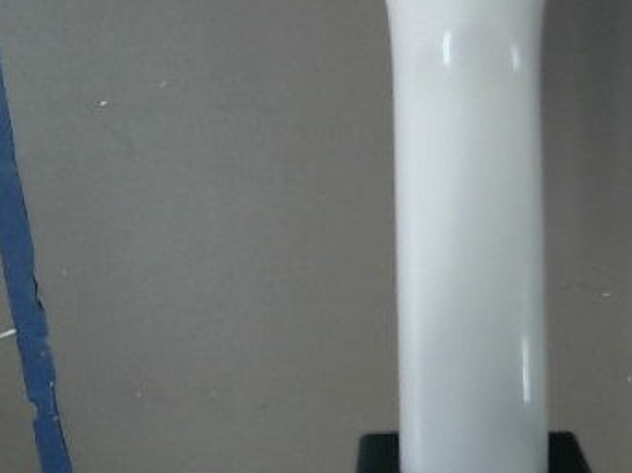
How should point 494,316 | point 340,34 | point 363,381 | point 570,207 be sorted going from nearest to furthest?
1. point 494,316
2. point 340,34
3. point 570,207
4. point 363,381

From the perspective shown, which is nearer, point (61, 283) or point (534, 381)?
point (534, 381)

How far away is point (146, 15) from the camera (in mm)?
239

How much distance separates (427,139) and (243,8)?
4.78 inches

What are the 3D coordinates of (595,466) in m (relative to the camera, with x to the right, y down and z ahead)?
(0.102, 0.084, 0.309)

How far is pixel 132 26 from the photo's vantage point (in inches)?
9.47

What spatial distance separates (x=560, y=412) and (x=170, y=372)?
13.4 centimetres

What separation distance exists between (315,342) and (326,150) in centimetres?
6.7

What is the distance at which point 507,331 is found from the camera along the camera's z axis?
13.1 cm

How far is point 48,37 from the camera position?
0.242 meters

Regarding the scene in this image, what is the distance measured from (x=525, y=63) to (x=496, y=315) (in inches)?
1.58

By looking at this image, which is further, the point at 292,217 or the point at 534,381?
the point at 292,217

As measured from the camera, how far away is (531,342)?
0.132 meters

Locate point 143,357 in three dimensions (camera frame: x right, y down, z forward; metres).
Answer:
(-0.055, 0.039, 0.287)

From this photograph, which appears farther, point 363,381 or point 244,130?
point 363,381

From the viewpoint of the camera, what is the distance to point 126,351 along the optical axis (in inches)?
11.25

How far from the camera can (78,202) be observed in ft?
0.864

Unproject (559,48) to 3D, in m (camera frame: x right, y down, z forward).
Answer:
(0.071, -0.055, 0.243)

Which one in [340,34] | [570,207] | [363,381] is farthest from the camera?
[363,381]

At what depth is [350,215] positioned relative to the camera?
0.871 feet

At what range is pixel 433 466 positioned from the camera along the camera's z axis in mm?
134

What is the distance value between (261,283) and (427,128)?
150 mm

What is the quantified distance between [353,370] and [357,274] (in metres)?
0.036
